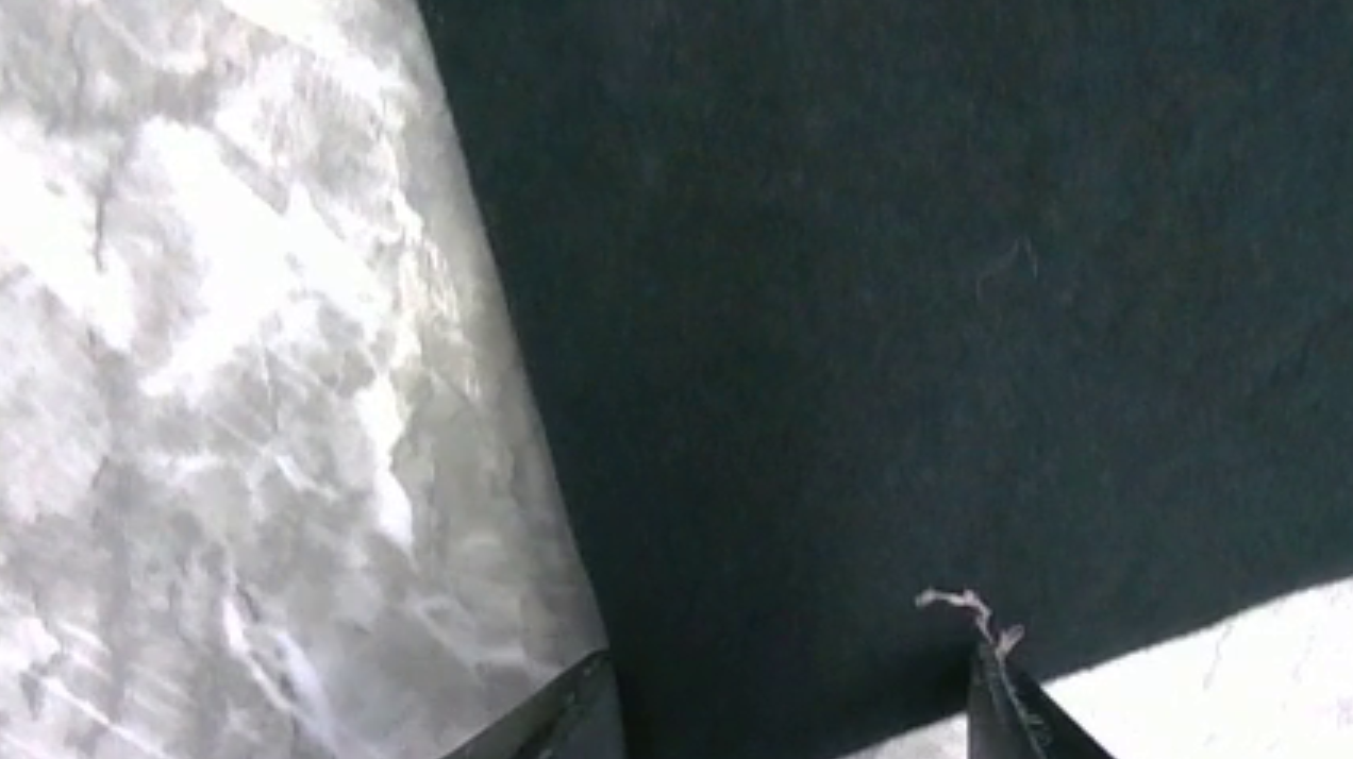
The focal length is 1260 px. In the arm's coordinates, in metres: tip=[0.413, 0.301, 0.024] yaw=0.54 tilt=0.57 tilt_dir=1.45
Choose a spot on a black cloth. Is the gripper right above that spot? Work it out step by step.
Black cloth: pixel (1137, 205)
Spot straight below the gripper: (779, 659)
Error right in the image: about 0.045 m
Error up in the image: about 0.052 m
Image right, in the arm's axes = (cos(yaw), sin(yaw)) = (cos(0.54), sin(0.54)) = (0.858, 0.514)
Image up, in the arm's axes = (-sin(yaw), cos(yaw)) = (-0.514, 0.858)
Move = error right * image right + error up * image up = 0.045 * (0.858, 0.514) + 0.052 * (-0.514, 0.858) = (0.012, 0.068) m
Goal = tip + move = (0.413, 0.301) + (0.012, 0.068) = (0.425, 0.369) m
Length of the move = sqrt(0.012^2 + 0.068^2) = 0.069 m
Lined up (within 0.02 m)? 0.069 >= 0.02, so no
